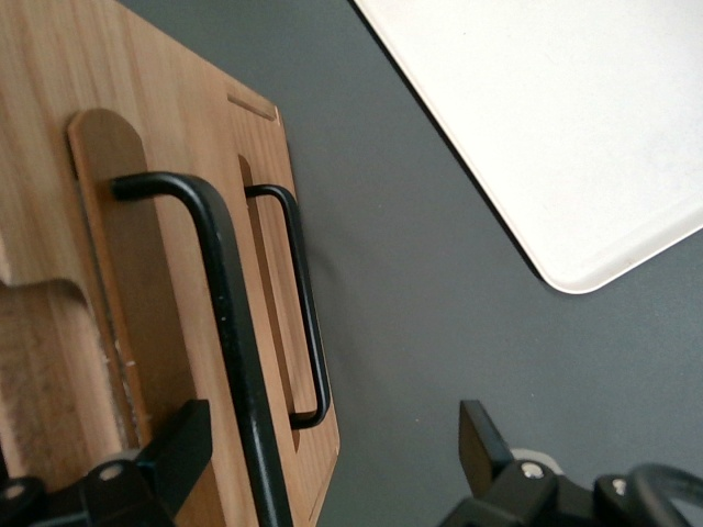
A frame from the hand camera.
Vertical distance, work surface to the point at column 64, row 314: 29.5 cm.
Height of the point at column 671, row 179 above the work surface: 0.0 cm.
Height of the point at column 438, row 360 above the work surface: 0.0 cm.
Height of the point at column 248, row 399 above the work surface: 27.7 cm.
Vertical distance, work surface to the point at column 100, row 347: 29.0 cm.
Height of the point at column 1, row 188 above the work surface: 30.6 cm.
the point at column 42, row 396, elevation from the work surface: 30.8 cm.
